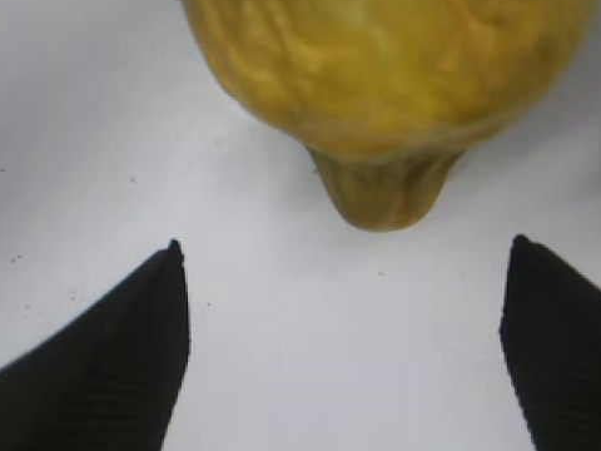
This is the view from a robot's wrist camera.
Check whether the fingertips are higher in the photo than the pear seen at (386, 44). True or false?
False.
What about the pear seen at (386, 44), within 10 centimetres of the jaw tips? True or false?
True.
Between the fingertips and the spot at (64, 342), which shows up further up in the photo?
The fingertips.
